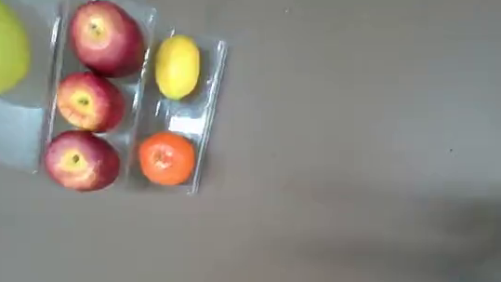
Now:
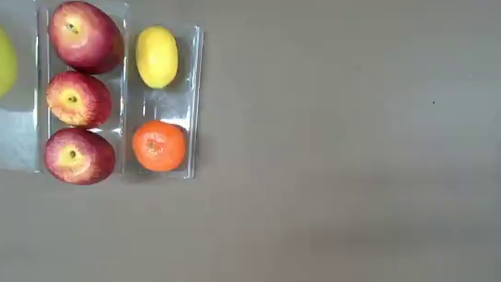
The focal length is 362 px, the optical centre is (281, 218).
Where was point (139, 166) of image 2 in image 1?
[144, 177]
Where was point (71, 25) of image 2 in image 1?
[94, 26]
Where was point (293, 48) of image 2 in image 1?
[317, 77]
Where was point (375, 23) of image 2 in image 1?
[402, 63]
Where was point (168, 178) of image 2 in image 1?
[172, 191]
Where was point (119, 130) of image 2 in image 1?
[127, 138]
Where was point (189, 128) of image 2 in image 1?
[199, 144]
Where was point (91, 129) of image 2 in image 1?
[99, 134]
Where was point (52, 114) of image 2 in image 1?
[60, 114]
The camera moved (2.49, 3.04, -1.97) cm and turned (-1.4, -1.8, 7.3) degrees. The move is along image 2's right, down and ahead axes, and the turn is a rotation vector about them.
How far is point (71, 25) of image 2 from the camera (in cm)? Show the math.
In image 1: (94, 26)
Lens distortion: small
Without the rotation = (94, 26) rotated by (1.4, 1.8, -7.3) degrees = (83, 43)
Parallax in y = 43 - 25 = 18 px
Pixels from centre = 43 - 218 = -175 px
Depth = (focal length * move down - pixels from centre * move ahead) / parallax = (362 * 3.04 - (-175) * (-1.97)) / 18 = (1100.48 - 344.75) / 18 = 755.73 / 18 = 42.0 cm
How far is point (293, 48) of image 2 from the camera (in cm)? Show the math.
In image 1: (317, 77)
Lens distortion: small
Without the rotation = (317, 77) rotated by (1.4, 1.8, -7.3) degrees = (310, 62)
Parallax in x = 310 - 293 = 17 px
Pixels from centre = 310 - 281 = 29 px
Depth = (focal length * move right - pixels from centre * move ahead) / parallax = (362 * 2.49 - 29 * (-1.97)) / 17 = (901.38 - (-57.13)) / 17 = 958.51 / 17 = 56.4 cm
